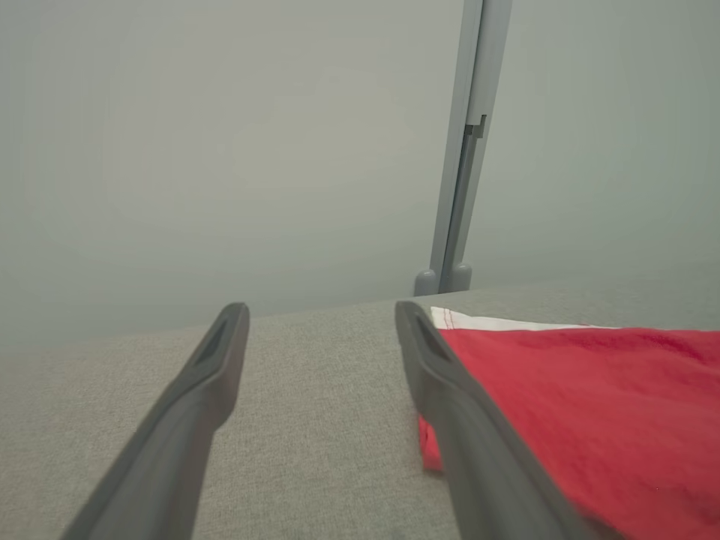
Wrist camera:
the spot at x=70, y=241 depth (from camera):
0.493 m
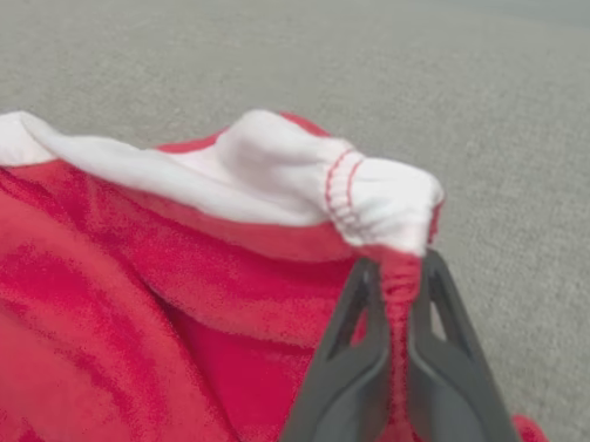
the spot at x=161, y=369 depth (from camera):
0.169 m
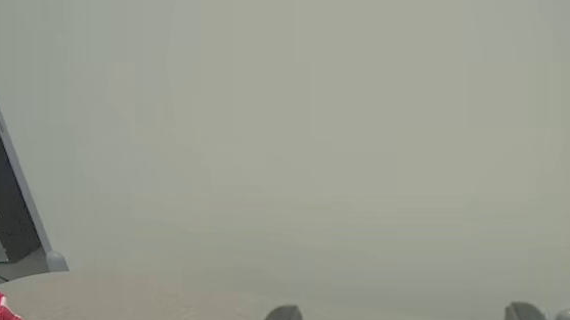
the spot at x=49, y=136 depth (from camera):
0.987 m
